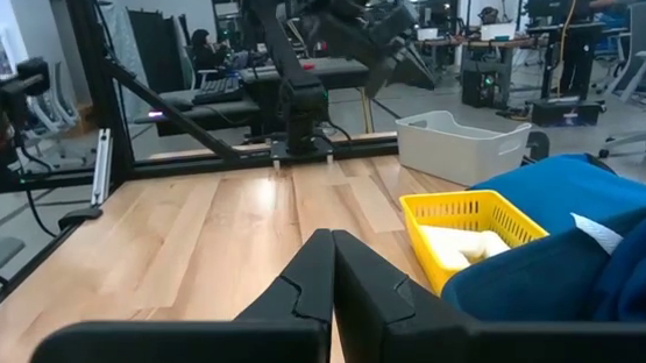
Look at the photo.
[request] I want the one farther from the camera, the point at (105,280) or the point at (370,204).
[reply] It would be the point at (370,204).
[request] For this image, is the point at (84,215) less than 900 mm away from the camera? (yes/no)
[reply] yes
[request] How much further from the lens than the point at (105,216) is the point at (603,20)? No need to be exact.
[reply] It's 3180 mm deeper.
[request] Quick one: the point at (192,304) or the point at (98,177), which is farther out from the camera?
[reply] The point at (98,177) sits farther back.
